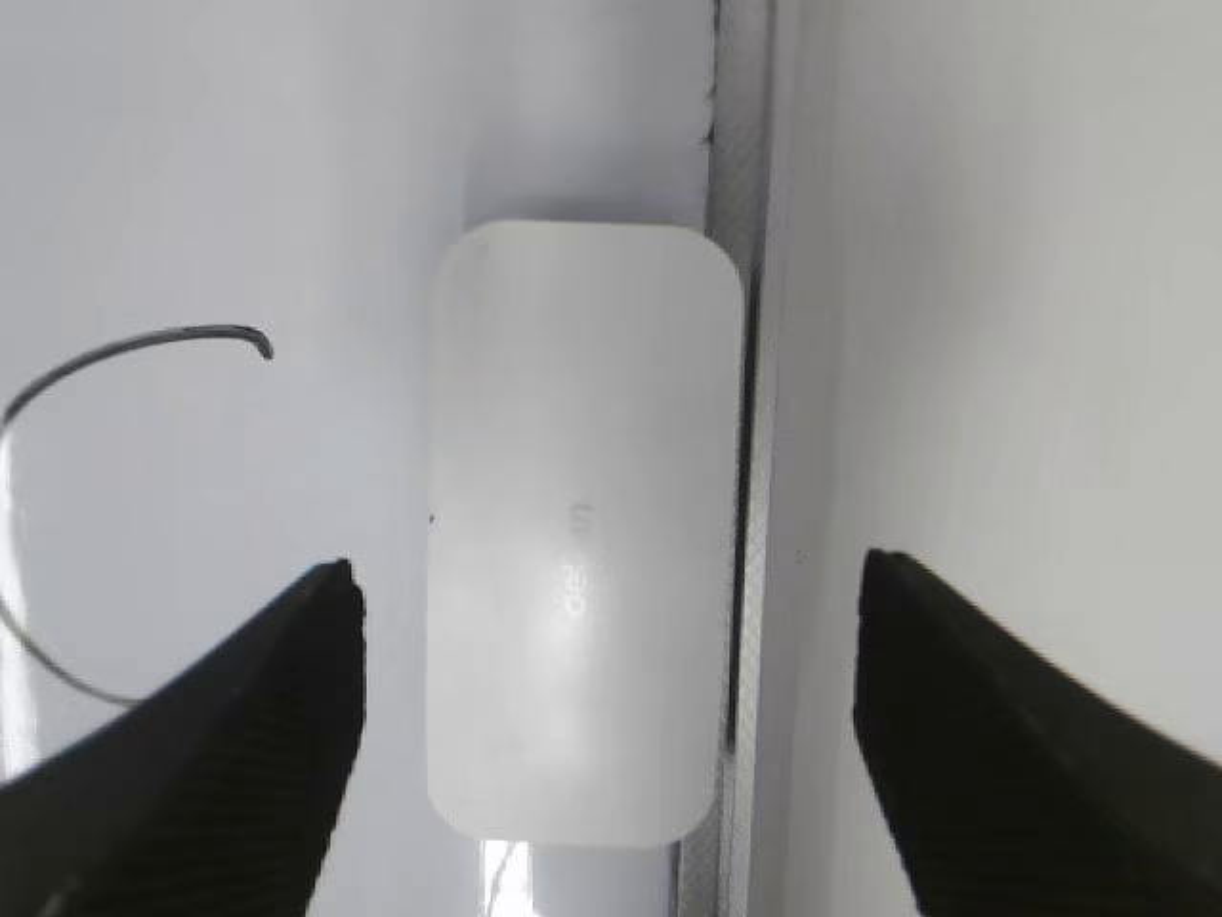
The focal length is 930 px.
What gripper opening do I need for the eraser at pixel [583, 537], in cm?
About 6.6 centimeters across.

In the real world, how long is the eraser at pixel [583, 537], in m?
It measures roughly 0.137 meters.

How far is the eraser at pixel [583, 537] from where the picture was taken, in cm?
It's 20.6 centimeters away.

